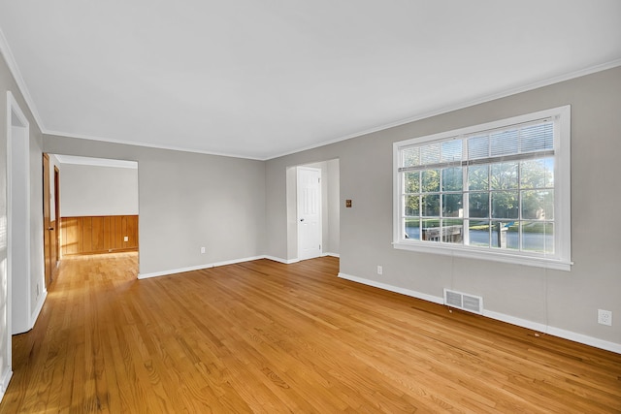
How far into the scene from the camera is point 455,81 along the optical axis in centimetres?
267

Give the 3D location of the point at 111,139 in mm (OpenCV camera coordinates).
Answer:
(-3325, -1133, 4570)

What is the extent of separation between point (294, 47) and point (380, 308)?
2983mm

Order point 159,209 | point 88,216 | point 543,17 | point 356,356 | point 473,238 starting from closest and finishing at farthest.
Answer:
1. point 543,17
2. point 356,356
3. point 473,238
4. point 159,209
5. point 88,216

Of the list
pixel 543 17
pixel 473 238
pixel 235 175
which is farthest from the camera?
pixel 235 175

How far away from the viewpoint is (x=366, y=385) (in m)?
1.99

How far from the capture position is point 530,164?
2857 mm

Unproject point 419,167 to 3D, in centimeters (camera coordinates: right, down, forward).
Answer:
(150, -55, 376)

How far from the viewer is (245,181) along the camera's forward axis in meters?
6.29

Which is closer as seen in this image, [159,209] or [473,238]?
[473,238]

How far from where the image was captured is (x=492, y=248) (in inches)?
123

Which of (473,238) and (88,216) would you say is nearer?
(473,238)

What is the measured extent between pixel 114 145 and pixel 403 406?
5382mm

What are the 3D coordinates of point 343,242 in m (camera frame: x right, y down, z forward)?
(0.57, 0.63, 4.79)

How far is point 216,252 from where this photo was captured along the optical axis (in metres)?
5.85

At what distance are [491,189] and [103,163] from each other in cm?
849

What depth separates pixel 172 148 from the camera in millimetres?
5215

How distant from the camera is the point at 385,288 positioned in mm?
4141

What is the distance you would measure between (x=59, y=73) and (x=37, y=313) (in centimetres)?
282

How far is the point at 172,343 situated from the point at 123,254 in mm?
6021

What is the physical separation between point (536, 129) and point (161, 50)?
11.6 ft

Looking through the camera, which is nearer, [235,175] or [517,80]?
[517,80]

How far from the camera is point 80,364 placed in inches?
90.4
